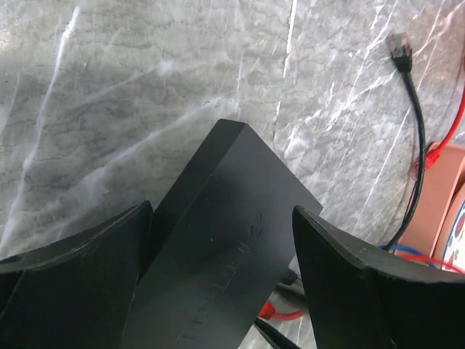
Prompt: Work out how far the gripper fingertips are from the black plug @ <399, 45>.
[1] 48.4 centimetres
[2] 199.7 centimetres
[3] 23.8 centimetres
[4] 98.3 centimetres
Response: [3]

